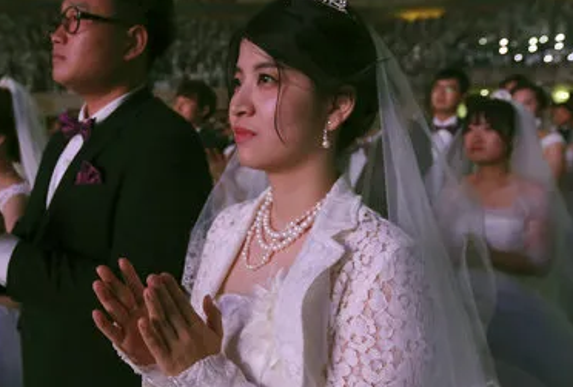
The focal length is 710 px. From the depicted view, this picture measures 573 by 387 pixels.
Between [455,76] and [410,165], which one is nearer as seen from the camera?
[410,165]

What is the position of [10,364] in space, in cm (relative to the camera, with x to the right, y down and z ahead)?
(-66, 41, 164)

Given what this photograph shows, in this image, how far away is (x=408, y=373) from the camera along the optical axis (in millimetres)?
637

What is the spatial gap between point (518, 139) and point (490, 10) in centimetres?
59

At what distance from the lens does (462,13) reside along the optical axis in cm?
253

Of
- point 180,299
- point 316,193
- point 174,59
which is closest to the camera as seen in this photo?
point 180,299

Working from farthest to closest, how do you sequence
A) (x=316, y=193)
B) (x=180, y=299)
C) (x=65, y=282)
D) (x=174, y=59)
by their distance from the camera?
(x=174, y=59)
(x=65, y=282)
(x=316, y=193)
(x=180, y=299)

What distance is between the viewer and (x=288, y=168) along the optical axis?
2.61ft

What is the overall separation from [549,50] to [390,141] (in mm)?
1922

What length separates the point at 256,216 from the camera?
34.2 inches

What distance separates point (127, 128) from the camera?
1104 mm

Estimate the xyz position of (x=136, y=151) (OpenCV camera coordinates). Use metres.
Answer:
(-0.23, -0.06, 1.07)

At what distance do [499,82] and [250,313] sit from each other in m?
2.14

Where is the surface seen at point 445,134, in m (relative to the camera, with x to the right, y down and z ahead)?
(0.51, -0.19, 2.35)

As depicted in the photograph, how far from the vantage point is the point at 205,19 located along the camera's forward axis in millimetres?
2442

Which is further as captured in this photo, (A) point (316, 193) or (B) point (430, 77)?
(B) point (430, 77)

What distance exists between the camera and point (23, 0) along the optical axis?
244cm

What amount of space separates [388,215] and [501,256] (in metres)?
1.26

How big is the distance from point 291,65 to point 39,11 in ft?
6.48

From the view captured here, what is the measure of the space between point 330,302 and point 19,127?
3.91 feet

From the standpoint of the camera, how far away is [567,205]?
9.68ft

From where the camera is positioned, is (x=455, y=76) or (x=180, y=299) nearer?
(x=180, y=299)

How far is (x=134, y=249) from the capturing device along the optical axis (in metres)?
1.03
